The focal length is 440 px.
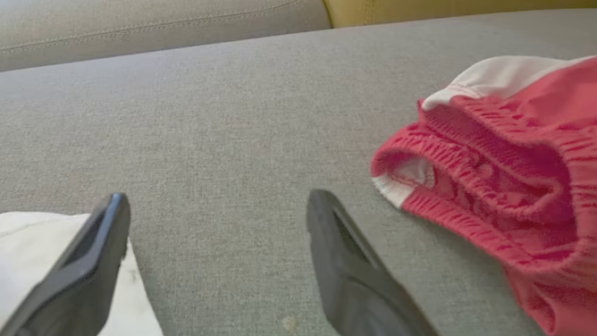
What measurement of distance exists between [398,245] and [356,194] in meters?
0.036

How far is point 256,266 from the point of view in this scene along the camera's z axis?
0.207m

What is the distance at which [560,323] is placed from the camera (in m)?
0.170

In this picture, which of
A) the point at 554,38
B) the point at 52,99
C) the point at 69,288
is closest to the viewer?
the point at 69,288

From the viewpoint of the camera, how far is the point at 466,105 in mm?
222

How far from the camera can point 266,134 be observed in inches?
11.04

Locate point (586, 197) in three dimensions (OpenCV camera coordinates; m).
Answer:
(0.096, 0.010, 0.168)

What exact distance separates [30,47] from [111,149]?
0.400 meters

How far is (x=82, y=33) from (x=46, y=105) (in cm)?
28.6

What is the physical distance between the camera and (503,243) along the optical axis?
0.196 m

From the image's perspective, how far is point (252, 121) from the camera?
292 millimetres

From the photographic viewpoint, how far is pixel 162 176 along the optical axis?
25.1cm

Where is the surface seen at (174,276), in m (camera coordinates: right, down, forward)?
(-0.058, 0.052, 0.202)

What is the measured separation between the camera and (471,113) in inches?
8.64

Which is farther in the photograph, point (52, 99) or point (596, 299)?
point (52, 99)

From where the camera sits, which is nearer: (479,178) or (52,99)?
(479,178)

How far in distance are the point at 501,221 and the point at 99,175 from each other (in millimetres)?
214

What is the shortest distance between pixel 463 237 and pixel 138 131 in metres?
0.202

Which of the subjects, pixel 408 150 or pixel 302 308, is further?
pixel 408 150

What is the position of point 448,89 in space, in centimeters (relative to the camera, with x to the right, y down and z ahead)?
(7.4, -4.0, 24.1)

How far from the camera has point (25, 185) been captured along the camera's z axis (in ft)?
0.813

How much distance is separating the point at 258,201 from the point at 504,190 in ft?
0.374

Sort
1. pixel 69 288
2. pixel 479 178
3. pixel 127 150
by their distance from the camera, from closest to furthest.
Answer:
pixel 69 288 → pixel 479 178 → pixel 127 150
